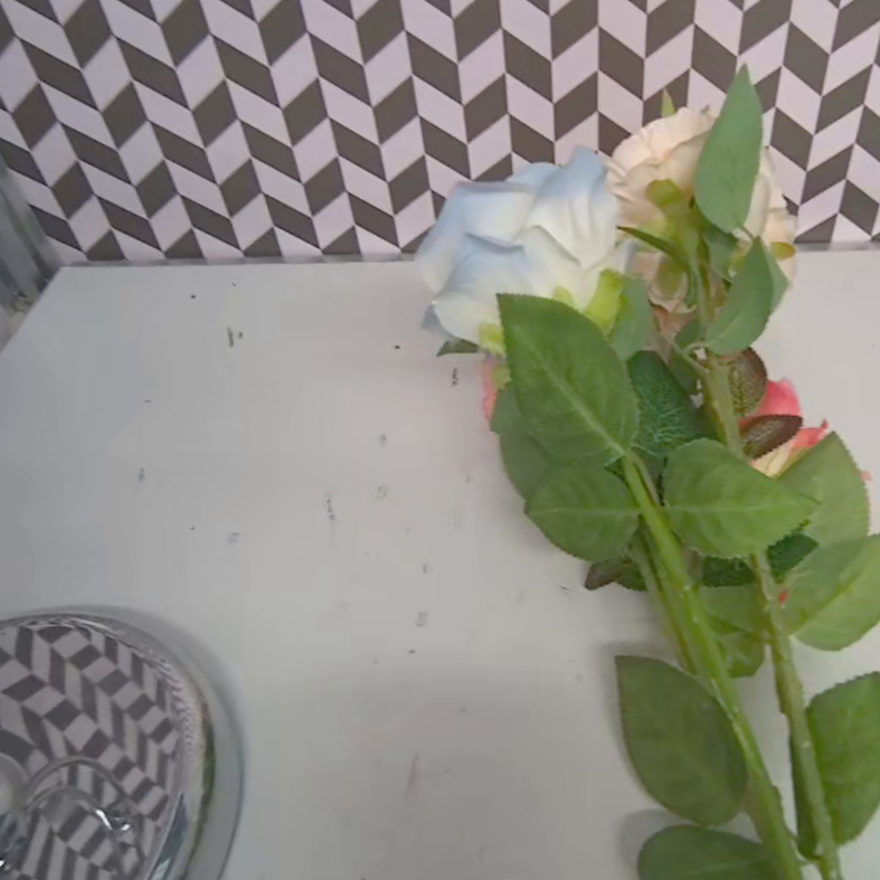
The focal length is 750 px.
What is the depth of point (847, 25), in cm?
40.4
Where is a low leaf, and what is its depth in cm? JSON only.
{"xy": [729, 512], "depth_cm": 23.1}
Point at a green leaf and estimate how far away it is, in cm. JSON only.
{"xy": [707, 871], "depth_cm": 22.2}
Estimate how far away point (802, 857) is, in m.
0.219
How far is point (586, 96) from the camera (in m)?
0.425
